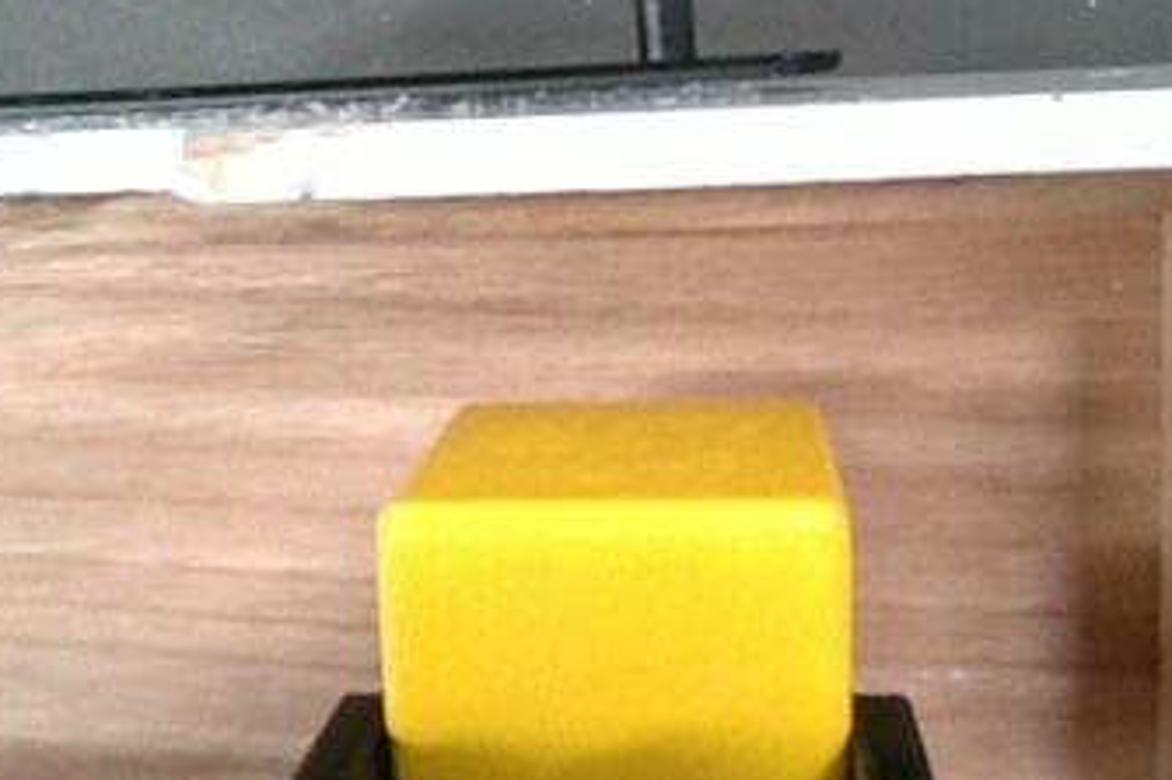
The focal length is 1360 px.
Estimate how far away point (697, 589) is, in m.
0.135
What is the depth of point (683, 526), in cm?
13.5
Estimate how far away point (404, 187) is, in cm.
15.9
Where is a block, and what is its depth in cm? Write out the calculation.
Location: (617, 582)
Endpoints: (387, 675), (849, 668)
Size in the image = sqrt((849 - 387)^2 + (675 - 668)^2) = 462 px
Physical size: about 4.7 cm
Distance from the camera = focal length * physical size / size in the image = 1360 * 4.7 / 462 = 13.8 cm
